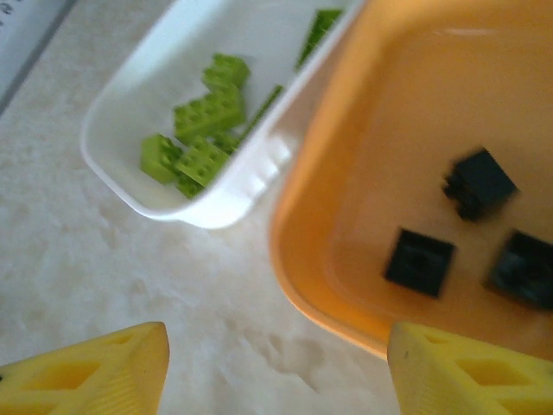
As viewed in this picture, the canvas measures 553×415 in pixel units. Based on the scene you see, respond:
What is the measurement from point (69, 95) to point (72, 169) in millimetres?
119

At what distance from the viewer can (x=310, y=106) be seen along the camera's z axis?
0.24 meters

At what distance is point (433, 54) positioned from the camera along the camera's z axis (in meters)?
0.25

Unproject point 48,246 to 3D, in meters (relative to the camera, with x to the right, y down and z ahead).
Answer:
(-0.231, 0.036, 0.342)

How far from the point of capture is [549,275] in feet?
0.54

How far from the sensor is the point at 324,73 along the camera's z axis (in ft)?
0.73

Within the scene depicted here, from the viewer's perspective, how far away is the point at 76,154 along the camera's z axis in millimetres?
378

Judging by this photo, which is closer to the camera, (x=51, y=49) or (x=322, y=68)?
(x=322, y=68)

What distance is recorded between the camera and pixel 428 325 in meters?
0.20

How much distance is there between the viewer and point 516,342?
7.02 inches

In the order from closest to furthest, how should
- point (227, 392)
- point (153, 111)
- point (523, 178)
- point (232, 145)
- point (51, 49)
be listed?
1. point (523, 178)
2. point (227, 392)
3. point (232, 145)
4. point (153, 111)
5. point (51, 49)

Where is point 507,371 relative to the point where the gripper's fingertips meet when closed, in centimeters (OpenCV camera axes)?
(4.6, -0.3, -2.5)

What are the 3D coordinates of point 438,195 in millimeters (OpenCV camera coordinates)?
(104, -10, 218)

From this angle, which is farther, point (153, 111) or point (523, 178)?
point (153, 111)

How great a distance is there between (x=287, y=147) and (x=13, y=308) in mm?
312

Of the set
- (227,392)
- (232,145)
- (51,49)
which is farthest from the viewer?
(51,49)

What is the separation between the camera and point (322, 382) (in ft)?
0.69

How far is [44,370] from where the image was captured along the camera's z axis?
0.07 meters

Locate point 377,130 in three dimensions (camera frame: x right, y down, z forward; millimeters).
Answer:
(73, -59, 248)

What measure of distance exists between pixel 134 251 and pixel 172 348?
0.310 feet

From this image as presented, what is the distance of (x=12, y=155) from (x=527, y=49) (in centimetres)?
54.1

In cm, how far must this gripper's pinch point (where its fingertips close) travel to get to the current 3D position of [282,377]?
14.5

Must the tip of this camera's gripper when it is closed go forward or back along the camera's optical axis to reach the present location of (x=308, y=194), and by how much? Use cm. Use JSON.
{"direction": "forward", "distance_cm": 11.2}

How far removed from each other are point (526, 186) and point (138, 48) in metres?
0.30

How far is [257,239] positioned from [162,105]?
16.8 cm

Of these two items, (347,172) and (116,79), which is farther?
(116,79)

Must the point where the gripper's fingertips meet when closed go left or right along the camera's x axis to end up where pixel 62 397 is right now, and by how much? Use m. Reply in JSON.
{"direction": "left", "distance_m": 0.037}
